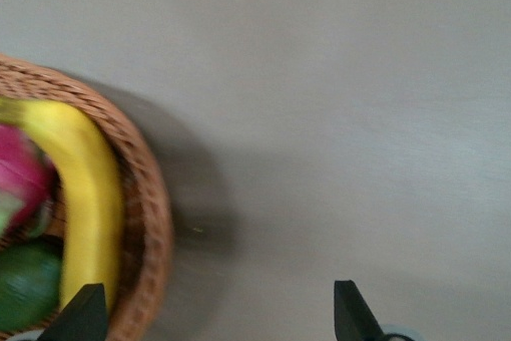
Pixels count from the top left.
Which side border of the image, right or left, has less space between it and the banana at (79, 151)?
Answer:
left
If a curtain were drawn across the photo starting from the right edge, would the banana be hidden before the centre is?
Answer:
no
